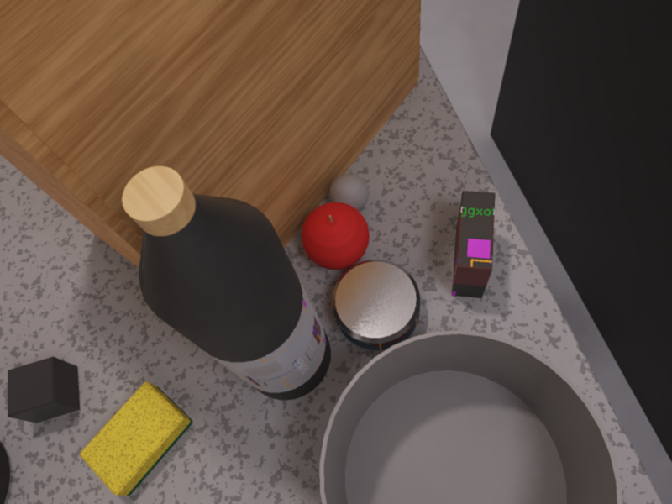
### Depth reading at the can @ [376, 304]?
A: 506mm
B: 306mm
A

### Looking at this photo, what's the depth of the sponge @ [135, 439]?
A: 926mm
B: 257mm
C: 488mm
C

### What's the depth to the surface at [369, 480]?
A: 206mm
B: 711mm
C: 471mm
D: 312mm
C

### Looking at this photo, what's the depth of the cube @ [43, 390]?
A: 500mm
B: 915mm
A

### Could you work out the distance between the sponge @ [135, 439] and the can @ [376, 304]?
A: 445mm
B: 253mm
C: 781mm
B

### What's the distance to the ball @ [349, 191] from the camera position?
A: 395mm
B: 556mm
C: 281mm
B

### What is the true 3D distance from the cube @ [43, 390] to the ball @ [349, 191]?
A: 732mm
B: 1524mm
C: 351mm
C

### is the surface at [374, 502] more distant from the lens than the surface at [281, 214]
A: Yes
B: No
B

